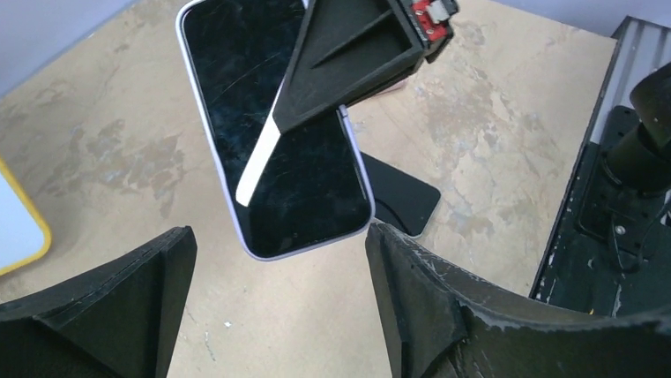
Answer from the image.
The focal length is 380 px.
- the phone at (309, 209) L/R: right
